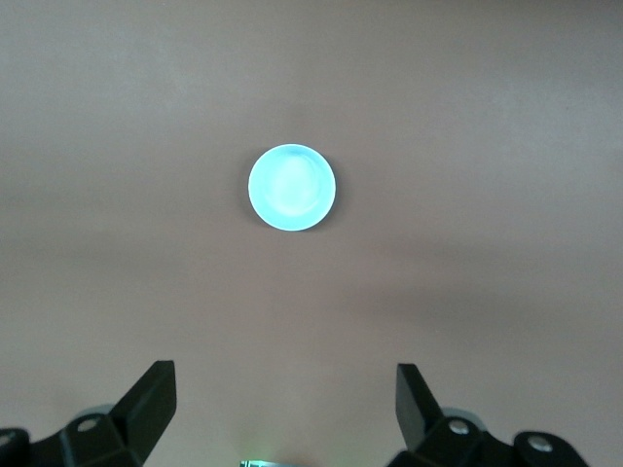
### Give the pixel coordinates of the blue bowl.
(293, 188)

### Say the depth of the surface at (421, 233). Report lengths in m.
0.576 m

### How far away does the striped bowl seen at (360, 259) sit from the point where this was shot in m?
striped bowl not found

